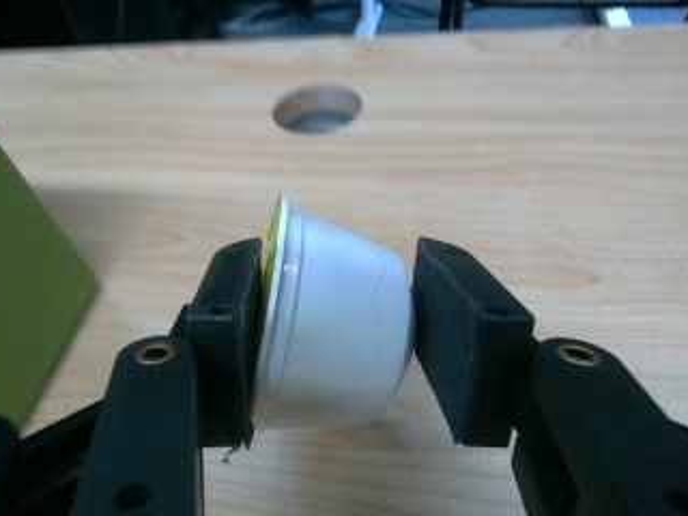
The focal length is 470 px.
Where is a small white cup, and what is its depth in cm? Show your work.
Pixel: (334, 355)
Endpoints: (329, 425), (342, 232)
Size in the image = √((342 - 329)² + (425 - 232)²) = 193 px
Actual size ≈ 3.5 cm
Distance = focal length · actual size / size in the image = 470 · 3.5 / 193 = 8.5 cm
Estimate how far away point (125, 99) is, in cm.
29.9
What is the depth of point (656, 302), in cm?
15.5
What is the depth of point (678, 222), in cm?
17.4
